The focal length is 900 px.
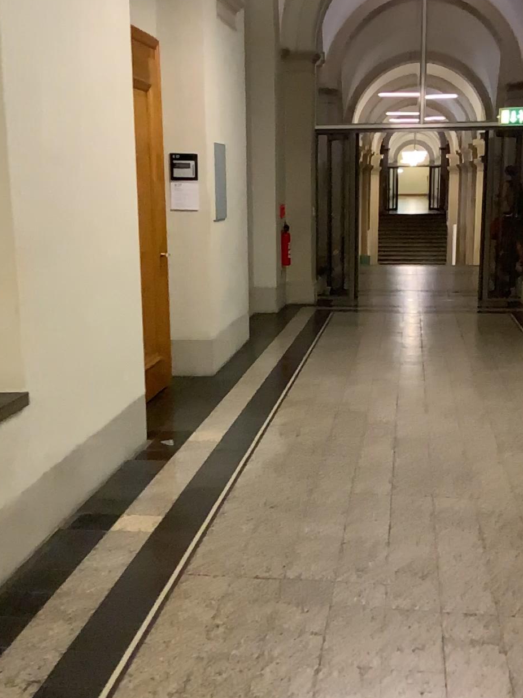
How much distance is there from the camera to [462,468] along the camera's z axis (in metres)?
4.74

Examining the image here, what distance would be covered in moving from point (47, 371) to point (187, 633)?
4.60 feet

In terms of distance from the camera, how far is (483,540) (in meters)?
3.82

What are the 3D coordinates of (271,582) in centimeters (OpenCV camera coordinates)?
(4, 90, 349)

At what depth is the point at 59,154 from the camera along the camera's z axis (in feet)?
13.3

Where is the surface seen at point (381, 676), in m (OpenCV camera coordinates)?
(0.38, 1.03, 2.83)

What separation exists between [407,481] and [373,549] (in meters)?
0.87

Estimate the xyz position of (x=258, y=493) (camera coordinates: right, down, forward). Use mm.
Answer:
(-12, 711, 4429)

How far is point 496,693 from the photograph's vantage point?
8.89 feet

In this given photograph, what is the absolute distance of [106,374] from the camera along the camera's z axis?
476cm

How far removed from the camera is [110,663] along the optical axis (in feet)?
9.60

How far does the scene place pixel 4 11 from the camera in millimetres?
3502

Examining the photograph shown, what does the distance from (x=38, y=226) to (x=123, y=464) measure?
1.54 meters

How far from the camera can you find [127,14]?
16.5 ft

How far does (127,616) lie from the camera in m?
3.25
